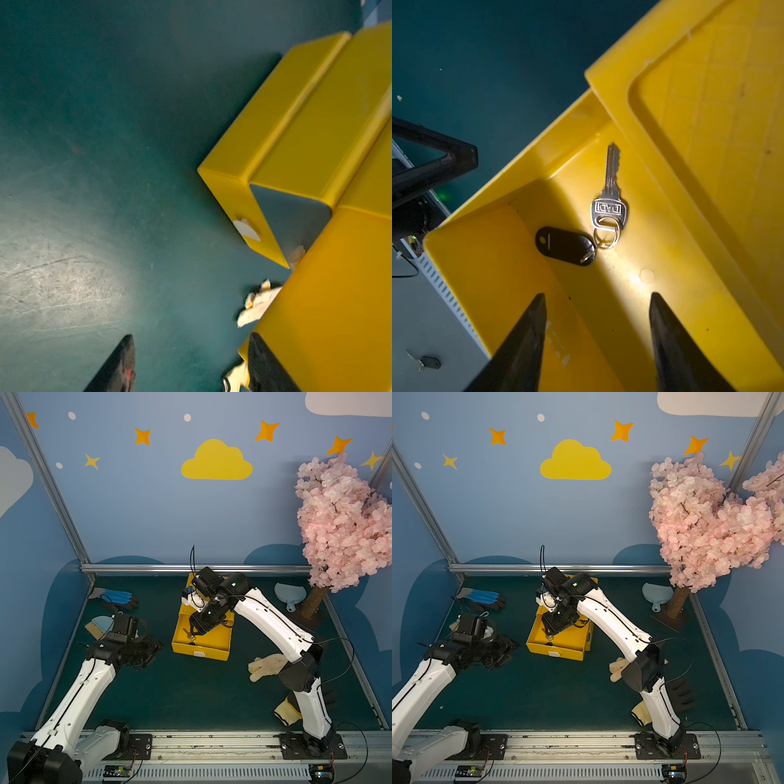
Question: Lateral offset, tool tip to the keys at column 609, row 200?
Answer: 11 mm to the right

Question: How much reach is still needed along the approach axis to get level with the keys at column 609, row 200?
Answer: approx. 63 mm

